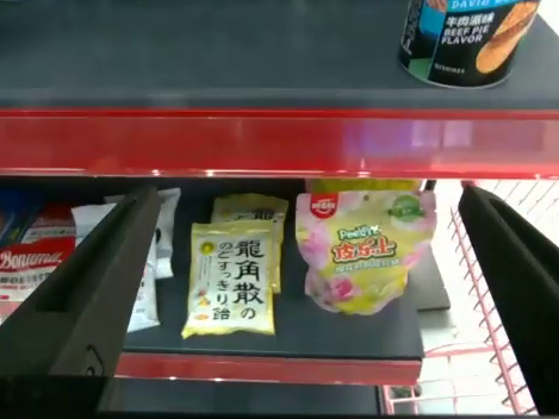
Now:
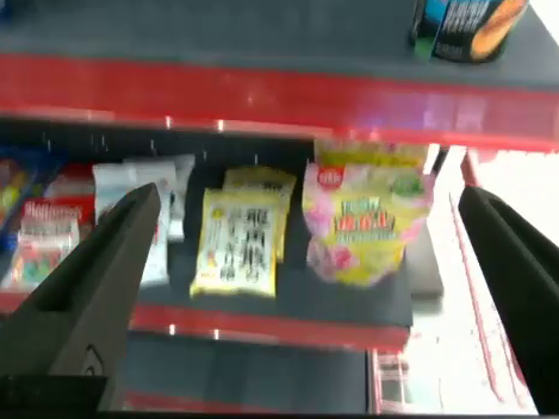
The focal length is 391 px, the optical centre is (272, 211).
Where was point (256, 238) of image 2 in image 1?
[250, 273]
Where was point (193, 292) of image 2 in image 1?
[186, 335]
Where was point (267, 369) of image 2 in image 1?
[272, 405]
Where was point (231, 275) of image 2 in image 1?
[226, 314]
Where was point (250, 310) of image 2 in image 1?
[248, 350]
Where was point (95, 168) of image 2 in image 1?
[75, 210]
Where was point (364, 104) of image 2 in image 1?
[357, 137]
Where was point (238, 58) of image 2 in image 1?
[210, 95]
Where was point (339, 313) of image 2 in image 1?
[343, 348]
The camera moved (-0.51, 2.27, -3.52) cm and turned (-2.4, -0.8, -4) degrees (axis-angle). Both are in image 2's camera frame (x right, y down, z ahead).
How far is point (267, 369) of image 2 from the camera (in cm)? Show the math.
Same point in image 1: (272, 405)
Lens distortion: small
Corrected for the turn = (272, 405) rotated by (2.4, 0.8, 4) degrees = (265, 385)
Shift in y = 385 − 369 = 16 px
Pixels from centre = 385 − 211 = 174 px
Depth = (focal length × move down − pixels from centre × move ahead) / shift = (391 × 2.27 − 174 × (-3.52)) / 16 = (887.57 − (-612.48)) / 16 = 1500.05 / 16 = 93.8 cm
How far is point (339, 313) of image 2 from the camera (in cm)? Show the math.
Same point in image 1: (343, 348)
Lens distortion: small
Corrected for the turn = (343, 348) rotated by (2.4, 0.8, 4) degrees = (339, 335)
Shift in y = 335 − 313 = 22 px
Pixels from centre = 335 − 211 = 124 px
Depth = (focal length × move down − pixels from centre × move ahead) / shift = (391 × 2.27 − 124 × (-3.52)) / 22 = (887.57 − (-436.48)) / 22 = 1324.05 / 22 = 60.2 cm
